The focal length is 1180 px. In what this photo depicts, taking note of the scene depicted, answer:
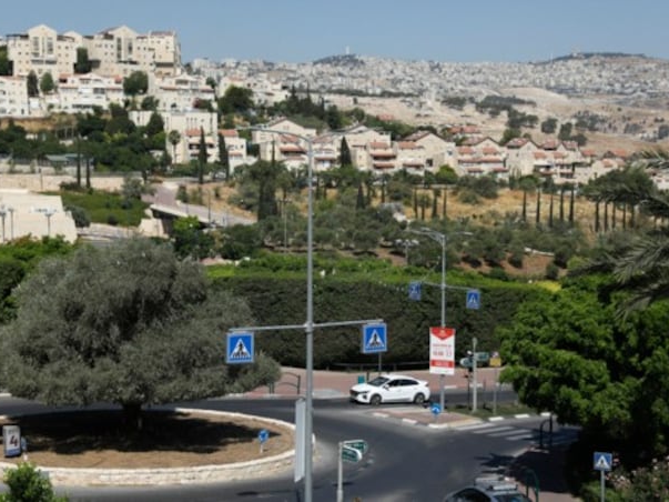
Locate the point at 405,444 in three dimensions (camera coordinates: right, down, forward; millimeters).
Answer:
(1948, 5314, 32333)

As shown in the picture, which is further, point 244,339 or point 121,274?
point 121,274

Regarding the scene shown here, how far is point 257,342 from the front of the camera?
4747cm

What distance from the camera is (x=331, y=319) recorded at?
159ft

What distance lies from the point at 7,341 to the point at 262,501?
8.07 meters

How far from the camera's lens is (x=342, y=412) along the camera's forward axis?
37504mm

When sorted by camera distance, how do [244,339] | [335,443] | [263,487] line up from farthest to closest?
1. [335,443]
2. [263,487]
3. [244,339]

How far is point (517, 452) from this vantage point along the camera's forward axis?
31597 mm

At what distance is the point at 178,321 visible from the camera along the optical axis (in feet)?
95.5

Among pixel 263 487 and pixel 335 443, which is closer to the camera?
pixel 263 487

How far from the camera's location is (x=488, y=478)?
2433 cm

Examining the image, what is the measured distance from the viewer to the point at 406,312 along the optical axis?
4863 centimetres

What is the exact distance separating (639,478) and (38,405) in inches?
808

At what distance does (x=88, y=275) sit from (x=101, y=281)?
663mm

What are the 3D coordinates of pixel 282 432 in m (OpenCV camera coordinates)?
(-1.40, 4.85, 31.49)

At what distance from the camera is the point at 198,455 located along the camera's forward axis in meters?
28.4

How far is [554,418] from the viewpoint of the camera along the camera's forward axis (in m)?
37.8

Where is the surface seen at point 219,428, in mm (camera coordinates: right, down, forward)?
(-3146, 4824, 32064)

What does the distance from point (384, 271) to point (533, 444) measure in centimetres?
2055

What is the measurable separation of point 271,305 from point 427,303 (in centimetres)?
647

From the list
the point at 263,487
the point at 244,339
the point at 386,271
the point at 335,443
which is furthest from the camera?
the point at 386,271

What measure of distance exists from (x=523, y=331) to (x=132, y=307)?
379 inches

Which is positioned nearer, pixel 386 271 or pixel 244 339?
pixel 244 339
